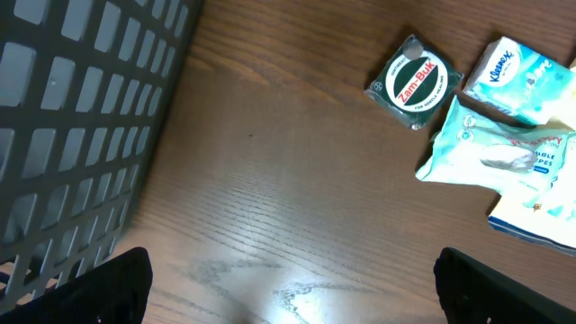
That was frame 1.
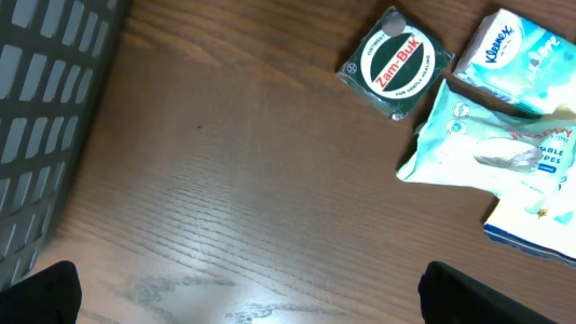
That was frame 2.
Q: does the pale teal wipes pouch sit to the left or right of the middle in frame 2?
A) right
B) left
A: A) right
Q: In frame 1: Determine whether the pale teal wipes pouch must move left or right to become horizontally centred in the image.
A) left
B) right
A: A) left
